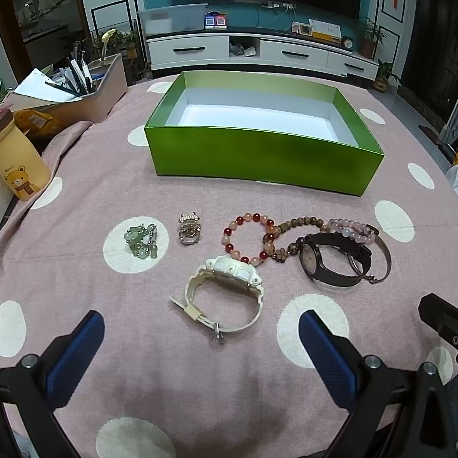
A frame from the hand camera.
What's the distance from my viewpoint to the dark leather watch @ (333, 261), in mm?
Roughly 217 mm
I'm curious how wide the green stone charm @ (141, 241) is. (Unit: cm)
Roughly 3.0 cm
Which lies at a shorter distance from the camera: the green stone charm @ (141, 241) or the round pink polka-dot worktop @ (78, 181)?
The green stone charm
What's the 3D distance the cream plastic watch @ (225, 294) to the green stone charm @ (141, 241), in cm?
Roughly 9.7 cm
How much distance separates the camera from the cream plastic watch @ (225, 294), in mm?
Roughly 209 mm
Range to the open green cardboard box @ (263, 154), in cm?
Roughly 23.8 cm
